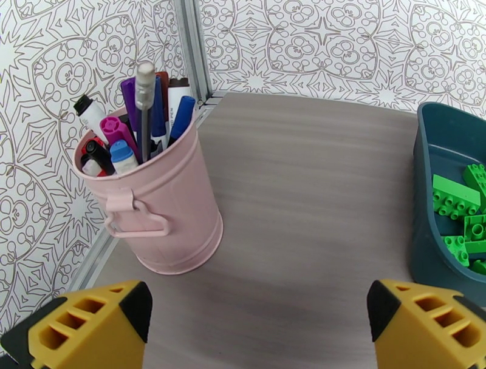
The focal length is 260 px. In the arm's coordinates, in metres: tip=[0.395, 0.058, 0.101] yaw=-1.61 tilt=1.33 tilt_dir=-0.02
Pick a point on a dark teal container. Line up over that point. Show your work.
Dark teal container: at (451, 135)
Going straight down, the gripper lands at: (260, 346)
Gap right in the image ≈ 0.267 m
Gap up in the image ≈ 0.192 m
Image right, in the arm's axes = (cos(yaw), sin(yaw)) = (cos(-1.61), sin(-1.61)) = (-0.039, -0.999)
Image up, in the arm's axes = (-sin(yaw), cos(yaw)) = (0.999, -0.039)
Move = gap right * image right + gap up * image up = 0.267 * (-0.039, -0.999) + 0.192 * (0.999, -0.039) = (0.181, -0.274) m
New position = tip + move = (0.395, 0.058) + (0.181, -0.274) = (0.576, -0.216) m
Length of the move = sqrt(0.181^2 + (-0.274)^2) = 0.328 m
Lined up already (within 0.02 m)? 0.328 >= 0.02, so no
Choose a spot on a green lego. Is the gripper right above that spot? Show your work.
Green lego: at (456, 200)
Going straight down, the gripper lands at: (260, 346)
Gap right in the image ≈ 0.197 m
Gap up in the image ≈ 0.088 m
Image right, in the arm's axes = (cos(yaw), sin(yaw)) = (cos(-1.61), sin(-1.61)) = (-0.039, -0.999)
Image up, in the arm's axes = (-sin(yaw), cos(yaw)) = (0.999, -0.039)
Move = gap right * image right + gap up * image up = 0.197 * (-0.039, -0.999) + 0.088 * (0.999, -0.039) = (0.080, -0.200) m
New position = tip + move = (0.395, 0.058) + (0.080, -0.200) = (0.475, -0.142) m
Length of the move = sqrt(0.080^2 + (-0.200)^2) = 0.215 m
Lined up (within 0.02 m)? 0.215 >= 0.02, so no
